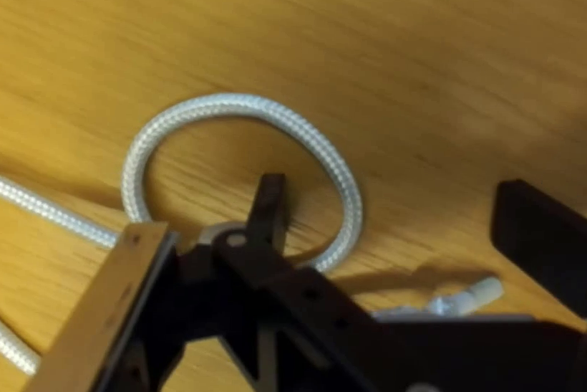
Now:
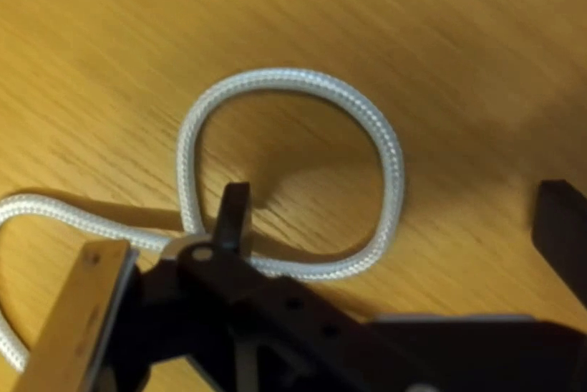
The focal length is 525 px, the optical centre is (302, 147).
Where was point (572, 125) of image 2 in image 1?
[480, 7]
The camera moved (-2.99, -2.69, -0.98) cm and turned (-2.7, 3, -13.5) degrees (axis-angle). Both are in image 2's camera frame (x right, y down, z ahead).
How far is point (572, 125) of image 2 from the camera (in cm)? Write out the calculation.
Same point in image 1: (480, 7)
Lens distortion: small
With the camera's turn undone = (480, 7) rotated by (2.7, -3, 13.5) degrees = (482, 25)
Parallax in y = 25 - 125 = -100 px
Pixels from centre = 25 - 147 = -122 px
Depth = (focal length · move down - pixels from centre · move ahead) / parallax = (525 · (-2.69) - (-122) · (-0.98)) / (-100) = (-1412.25 - 119.56) / (-100) = -1531.81 / (-100) = 15.3 cm
